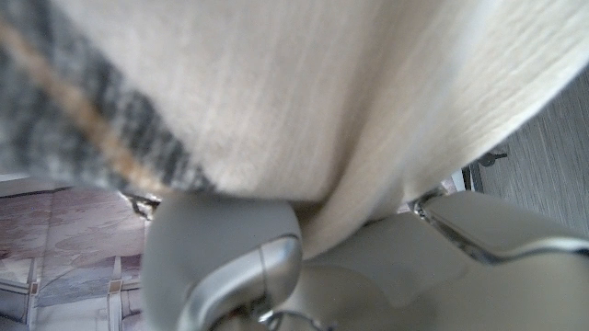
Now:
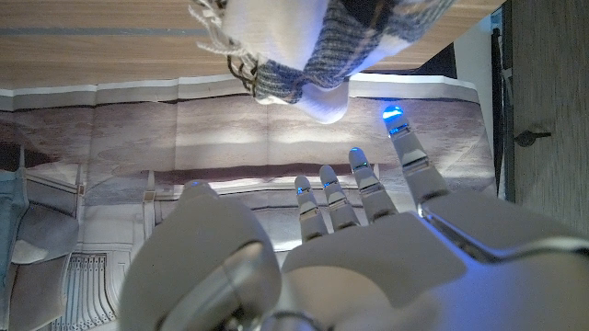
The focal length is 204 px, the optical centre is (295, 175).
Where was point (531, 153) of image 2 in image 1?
[494, 172]
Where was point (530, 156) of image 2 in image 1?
[494, 175]
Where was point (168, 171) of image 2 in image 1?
[137, 255]
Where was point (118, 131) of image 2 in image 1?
[80, 216]
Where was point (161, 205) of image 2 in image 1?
[129, 295]
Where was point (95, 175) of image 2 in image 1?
[51, 269]
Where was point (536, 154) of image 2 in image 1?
[498, 173]
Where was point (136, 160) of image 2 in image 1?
[100, 246]
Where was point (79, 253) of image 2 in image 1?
out of view
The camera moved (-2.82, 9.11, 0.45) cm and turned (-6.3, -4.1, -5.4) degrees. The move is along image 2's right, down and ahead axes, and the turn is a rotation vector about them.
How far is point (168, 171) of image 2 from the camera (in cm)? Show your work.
Same point in image 1: (137, 255)
Lens distortion: small, but non-square pixels can throw off triangulation
Estimated depth ≈ 50.4 cm
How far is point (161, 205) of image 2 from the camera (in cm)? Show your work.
Same point in image 1: (129, 295)
Lens distortion: small, but non-square pixels can throw off triangulation
Estimated depth ≈ 49.6 cm
